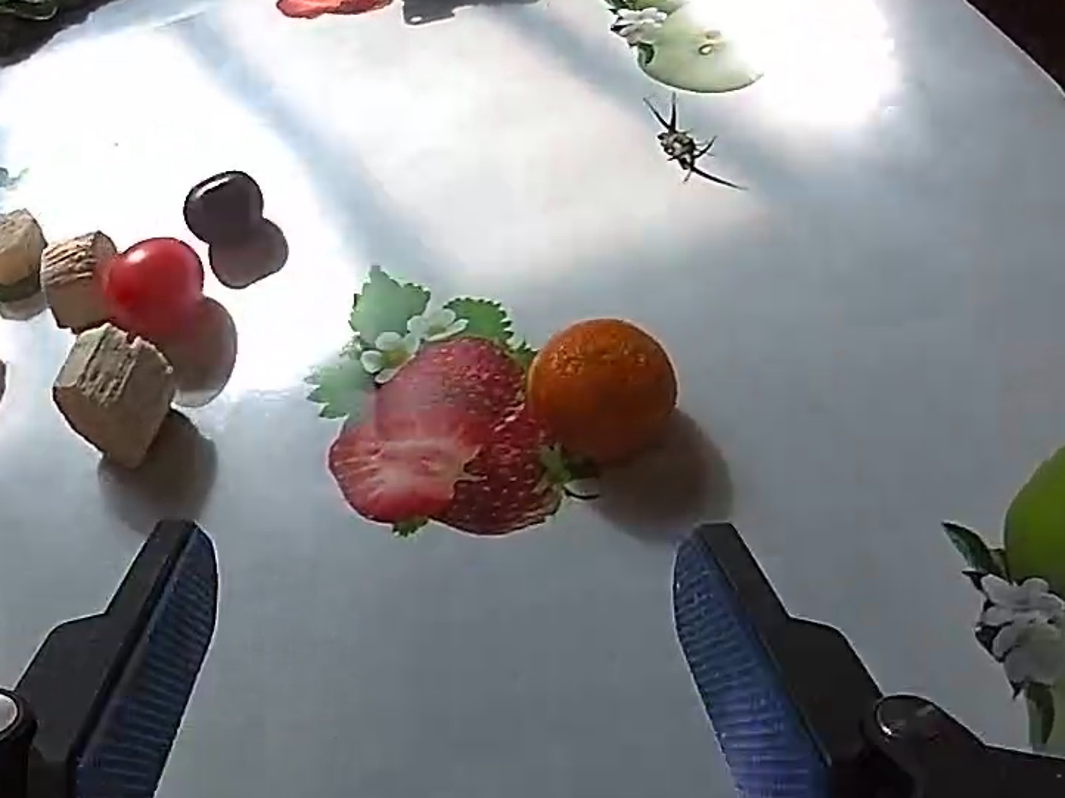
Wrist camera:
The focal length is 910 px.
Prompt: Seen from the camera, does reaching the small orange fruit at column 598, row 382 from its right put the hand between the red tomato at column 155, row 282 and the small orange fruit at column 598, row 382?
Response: no

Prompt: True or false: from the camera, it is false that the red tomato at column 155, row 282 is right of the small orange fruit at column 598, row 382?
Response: true

